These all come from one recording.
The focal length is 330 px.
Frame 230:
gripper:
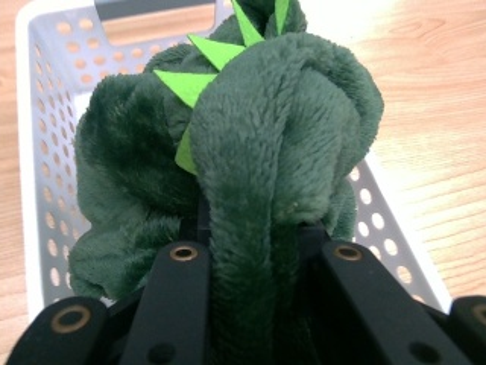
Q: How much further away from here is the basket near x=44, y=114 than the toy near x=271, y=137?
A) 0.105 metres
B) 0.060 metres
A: A)
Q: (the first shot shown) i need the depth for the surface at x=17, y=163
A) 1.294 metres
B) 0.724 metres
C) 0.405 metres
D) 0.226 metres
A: D)
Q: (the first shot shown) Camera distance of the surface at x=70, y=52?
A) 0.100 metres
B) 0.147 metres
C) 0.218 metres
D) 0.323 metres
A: C)
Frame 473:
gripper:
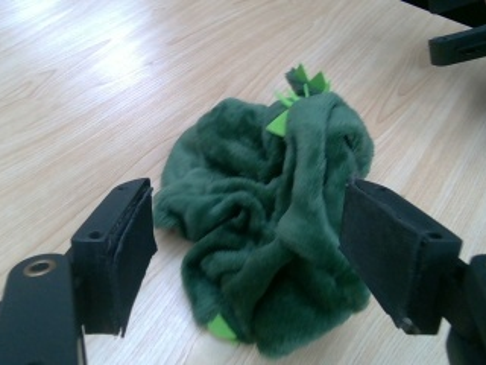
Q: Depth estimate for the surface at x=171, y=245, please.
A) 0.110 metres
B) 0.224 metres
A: B)
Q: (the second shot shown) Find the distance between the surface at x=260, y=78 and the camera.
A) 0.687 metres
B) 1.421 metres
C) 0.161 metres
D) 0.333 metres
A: D)
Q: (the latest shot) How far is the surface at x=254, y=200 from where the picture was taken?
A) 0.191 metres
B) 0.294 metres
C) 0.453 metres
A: A)
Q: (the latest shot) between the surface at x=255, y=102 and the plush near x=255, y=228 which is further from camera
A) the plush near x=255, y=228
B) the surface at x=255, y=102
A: B)
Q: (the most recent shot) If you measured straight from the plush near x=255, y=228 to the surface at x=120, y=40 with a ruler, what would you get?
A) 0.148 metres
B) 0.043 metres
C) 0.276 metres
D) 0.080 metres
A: C)
